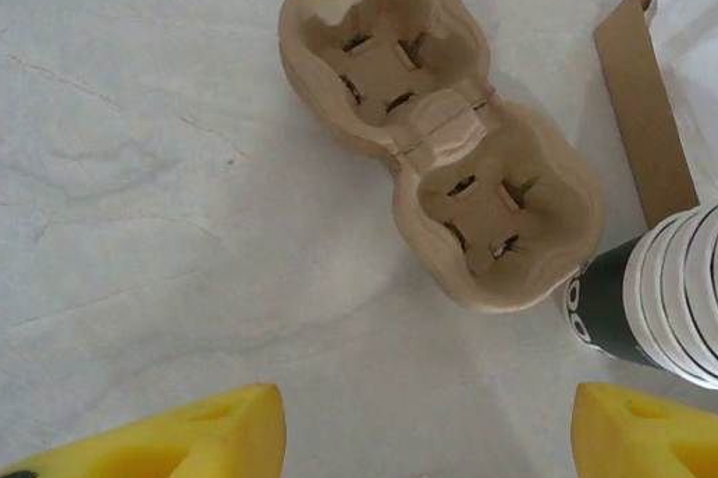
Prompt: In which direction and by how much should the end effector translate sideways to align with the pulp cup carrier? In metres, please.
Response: right 0.008 m

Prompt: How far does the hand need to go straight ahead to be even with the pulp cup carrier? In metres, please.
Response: 0.216 m

